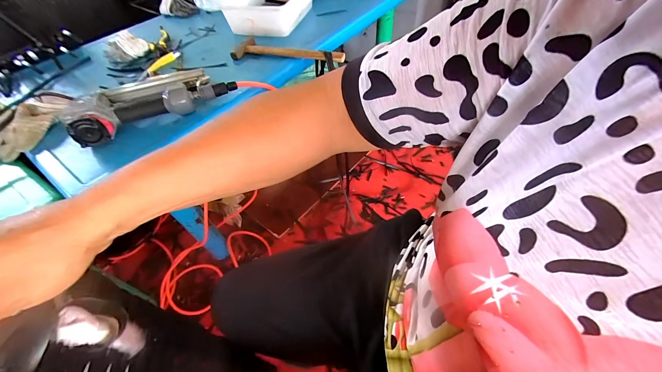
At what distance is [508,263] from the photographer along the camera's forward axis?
0.178 m

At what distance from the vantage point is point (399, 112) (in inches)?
8.30

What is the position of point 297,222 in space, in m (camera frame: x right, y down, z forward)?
(-0.111, 0.123, 0.941)

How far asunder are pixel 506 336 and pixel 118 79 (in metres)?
0.837

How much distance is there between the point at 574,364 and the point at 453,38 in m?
0.198

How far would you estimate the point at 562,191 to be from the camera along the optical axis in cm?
15.2

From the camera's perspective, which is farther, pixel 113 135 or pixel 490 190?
pixel 113 135

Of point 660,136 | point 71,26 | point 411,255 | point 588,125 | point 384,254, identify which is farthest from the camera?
point 71,26

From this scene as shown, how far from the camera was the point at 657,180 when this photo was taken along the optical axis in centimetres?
12.5

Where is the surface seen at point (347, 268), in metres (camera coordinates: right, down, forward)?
(0.023, 0.114, 0.384)

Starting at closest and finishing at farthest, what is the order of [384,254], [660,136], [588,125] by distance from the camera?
[660,136]
[588,125]
[384,254]

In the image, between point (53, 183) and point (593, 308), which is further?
point (53, 183)

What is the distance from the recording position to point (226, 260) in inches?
34.03

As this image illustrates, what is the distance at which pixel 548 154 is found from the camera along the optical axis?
16.7 cm

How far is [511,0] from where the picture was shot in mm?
160

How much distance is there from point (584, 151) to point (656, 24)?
0.060 meters

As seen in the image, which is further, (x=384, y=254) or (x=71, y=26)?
(x=71, y=26)

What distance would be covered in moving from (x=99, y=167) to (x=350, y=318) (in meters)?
0.473

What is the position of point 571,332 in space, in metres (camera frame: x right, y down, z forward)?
(0.127, 0.077, 0.148)

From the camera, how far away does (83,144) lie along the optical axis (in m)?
0.475

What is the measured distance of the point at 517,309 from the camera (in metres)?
0.170

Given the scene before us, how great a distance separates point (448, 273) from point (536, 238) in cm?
7.2

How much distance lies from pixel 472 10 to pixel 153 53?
2.577ft
